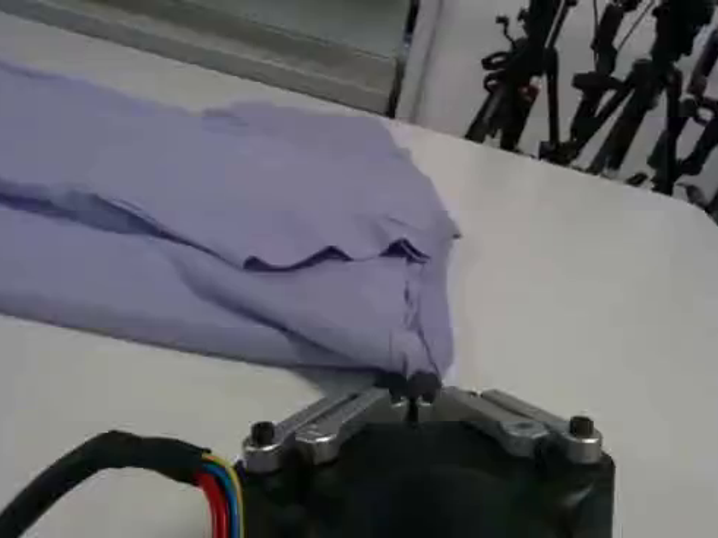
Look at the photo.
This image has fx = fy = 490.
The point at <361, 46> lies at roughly 1294 mm from the camera.
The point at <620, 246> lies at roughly 426 mm from the camera.
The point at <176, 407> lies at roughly 205 mm from the camera.
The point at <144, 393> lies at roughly 207 mm from the camera.
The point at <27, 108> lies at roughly 416 mm from the camera.
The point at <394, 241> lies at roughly 329 mm from the camera.
